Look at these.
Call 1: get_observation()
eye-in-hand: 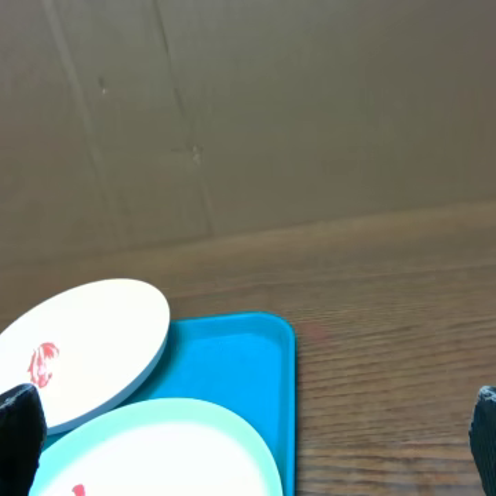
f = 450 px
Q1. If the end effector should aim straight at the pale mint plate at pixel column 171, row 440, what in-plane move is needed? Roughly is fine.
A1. 6 centimeters to the left, then 19 centimeters down.

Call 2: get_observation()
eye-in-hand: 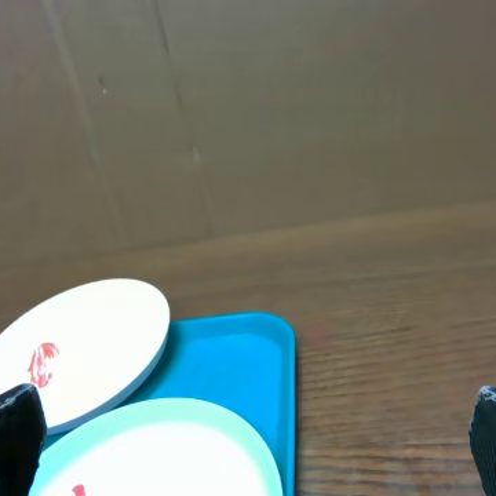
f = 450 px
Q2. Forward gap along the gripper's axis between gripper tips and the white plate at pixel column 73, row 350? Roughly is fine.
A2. 28 centimeters.

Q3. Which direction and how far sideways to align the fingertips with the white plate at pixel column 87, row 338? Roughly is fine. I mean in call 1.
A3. 17 centimeters to the left.

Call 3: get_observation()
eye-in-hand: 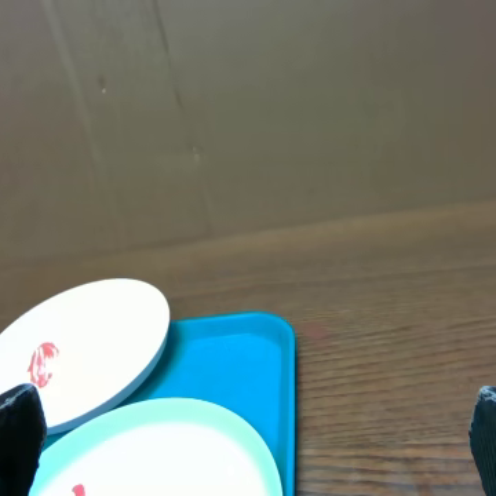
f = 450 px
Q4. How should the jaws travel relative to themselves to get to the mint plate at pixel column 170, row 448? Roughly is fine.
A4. 6 centimeters to the left, then 19 centimeters down, then 15 centimeters forward.

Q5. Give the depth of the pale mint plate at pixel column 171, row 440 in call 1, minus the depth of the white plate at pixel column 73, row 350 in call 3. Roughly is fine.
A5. -12 centimeters.

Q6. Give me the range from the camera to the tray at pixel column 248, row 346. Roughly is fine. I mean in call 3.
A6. 40 centimeters.

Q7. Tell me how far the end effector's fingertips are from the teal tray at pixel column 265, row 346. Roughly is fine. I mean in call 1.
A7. 31 centimeters.

